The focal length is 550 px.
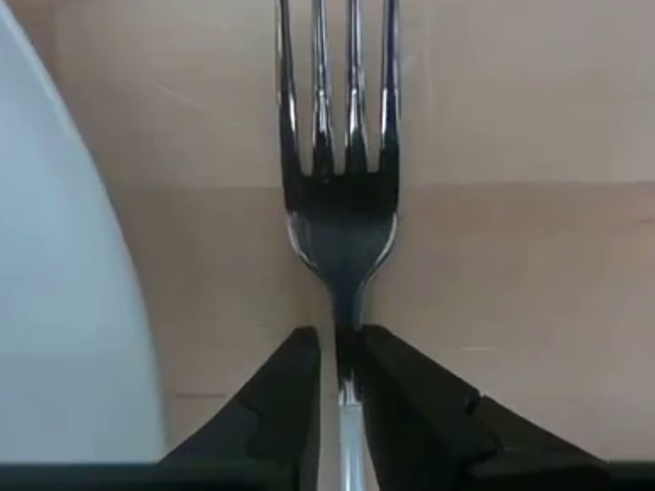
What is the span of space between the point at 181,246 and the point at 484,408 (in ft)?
0.209

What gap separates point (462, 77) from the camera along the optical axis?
100 mm

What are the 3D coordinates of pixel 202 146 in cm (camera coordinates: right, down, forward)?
(-2.4, -1.9, 10.2)

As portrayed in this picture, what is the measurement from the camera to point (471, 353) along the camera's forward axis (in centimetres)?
11.3

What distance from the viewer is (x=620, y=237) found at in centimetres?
10.8

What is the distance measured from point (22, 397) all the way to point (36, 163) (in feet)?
0.157

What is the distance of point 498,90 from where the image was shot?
0.331 ft

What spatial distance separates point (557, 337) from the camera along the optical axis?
11.3 cm

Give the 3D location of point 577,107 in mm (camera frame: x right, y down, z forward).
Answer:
(45, -25, 102)

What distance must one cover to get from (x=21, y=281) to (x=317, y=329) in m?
0.059

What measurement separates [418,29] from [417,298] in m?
0.050

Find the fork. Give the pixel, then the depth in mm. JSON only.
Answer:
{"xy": [342, 222], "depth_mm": 103}

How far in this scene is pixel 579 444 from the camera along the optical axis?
119 mm

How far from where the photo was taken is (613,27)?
0.099 m

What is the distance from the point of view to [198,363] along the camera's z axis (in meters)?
0.113
